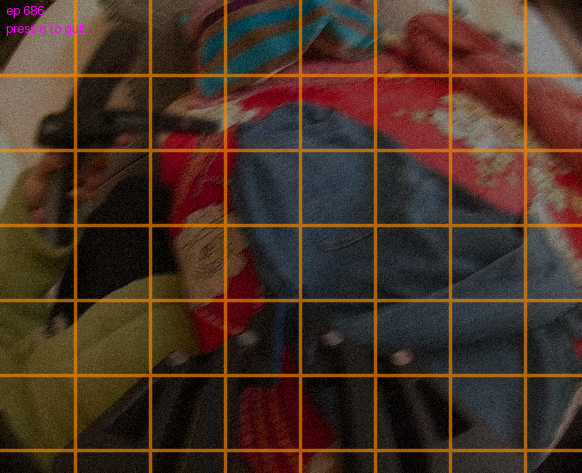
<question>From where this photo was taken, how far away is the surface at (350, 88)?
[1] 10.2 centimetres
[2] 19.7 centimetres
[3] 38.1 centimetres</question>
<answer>3</answer>
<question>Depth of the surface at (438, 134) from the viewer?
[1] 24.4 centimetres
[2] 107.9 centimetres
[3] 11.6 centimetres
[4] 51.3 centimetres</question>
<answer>1</answer>
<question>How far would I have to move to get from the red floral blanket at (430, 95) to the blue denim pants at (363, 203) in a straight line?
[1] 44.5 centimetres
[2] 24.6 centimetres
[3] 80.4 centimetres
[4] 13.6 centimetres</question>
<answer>1</answer>
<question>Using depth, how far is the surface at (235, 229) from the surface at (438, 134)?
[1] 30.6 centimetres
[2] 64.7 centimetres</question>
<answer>1</answer>
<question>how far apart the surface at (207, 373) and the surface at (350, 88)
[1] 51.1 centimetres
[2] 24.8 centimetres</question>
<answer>1</answer>
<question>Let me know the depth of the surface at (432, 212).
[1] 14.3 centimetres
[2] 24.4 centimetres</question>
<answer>1</answer>
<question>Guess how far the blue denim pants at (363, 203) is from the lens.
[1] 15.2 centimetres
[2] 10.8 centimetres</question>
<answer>1</answer>
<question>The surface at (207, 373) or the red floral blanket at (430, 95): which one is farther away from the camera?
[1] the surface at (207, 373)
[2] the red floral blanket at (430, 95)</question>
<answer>2</answer>
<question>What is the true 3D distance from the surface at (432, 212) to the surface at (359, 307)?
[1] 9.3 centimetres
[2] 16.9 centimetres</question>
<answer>1</answer>
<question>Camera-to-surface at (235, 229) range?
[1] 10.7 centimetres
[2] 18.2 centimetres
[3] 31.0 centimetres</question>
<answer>2</answer>
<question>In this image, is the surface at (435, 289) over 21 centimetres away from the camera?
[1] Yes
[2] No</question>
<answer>2</answer>
